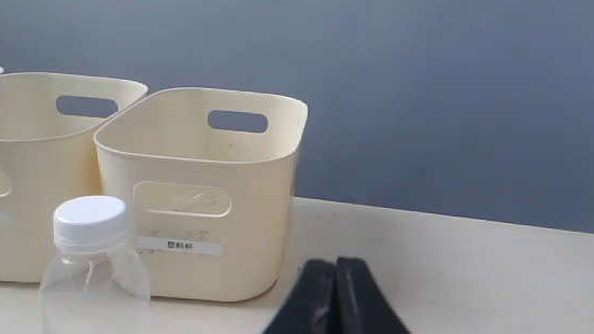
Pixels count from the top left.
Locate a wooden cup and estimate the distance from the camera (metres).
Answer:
No wooden cup visible
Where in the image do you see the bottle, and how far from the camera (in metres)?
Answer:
<96, 318>, 0.30 m
